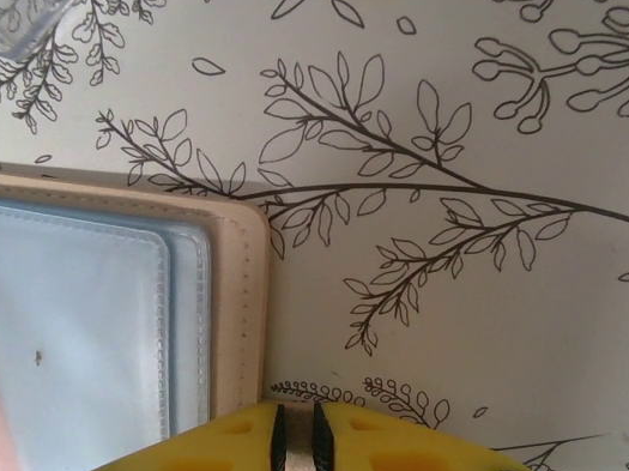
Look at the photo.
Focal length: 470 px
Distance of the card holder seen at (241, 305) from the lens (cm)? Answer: ~8.5 cm
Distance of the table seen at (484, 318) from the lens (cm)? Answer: ~8.2 cm
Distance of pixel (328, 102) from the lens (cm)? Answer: ~7.6 cm
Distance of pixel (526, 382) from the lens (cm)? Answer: ~8.4 cm
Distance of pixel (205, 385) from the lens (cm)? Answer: ~8.7 cm
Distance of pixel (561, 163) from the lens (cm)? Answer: ~7.3 cm
